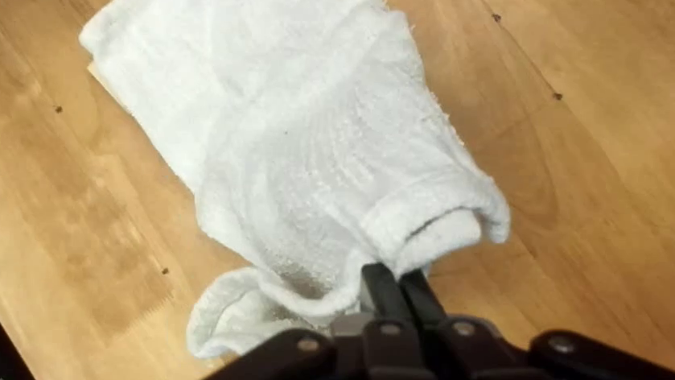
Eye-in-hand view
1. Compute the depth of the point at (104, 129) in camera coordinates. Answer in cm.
Looking through the camera, the point at (104, 129) is about 46.2 centimeters away.
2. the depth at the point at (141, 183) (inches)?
From where the picture was taken, the point at (141, 183) is about 18.0 inches away.
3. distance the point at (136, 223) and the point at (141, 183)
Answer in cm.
The actual distance between the point at (136, 223) and the point at (141, 183) is close to 3.2 centimeters.
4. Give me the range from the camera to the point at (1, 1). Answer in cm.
Looking through the camera, the point at (1, 1) is about 47.8 centimeters away.
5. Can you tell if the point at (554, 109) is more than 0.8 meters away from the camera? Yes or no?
no
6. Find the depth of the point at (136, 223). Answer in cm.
Looking through the camera, the point at (136, 223) is about 45.6 centimeters away.
